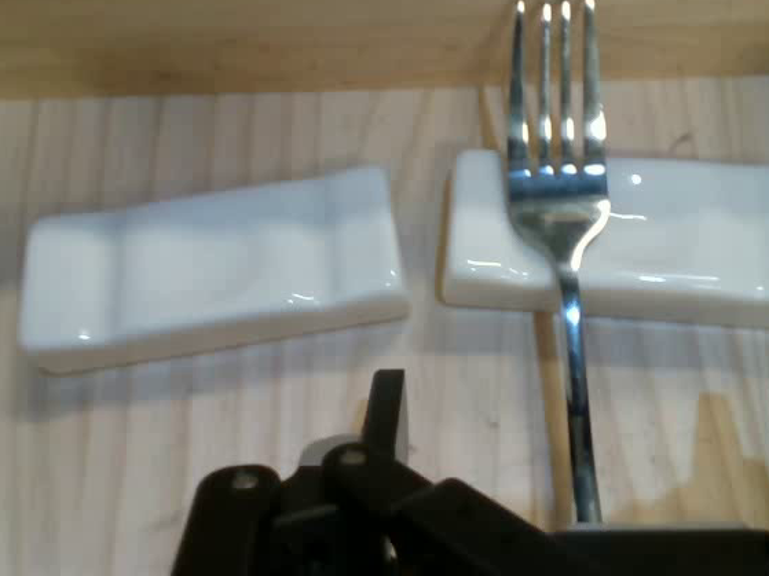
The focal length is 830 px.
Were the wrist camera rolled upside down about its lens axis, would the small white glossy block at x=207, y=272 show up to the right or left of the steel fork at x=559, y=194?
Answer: Right.
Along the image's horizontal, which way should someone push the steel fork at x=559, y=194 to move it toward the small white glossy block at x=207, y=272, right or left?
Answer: Left.
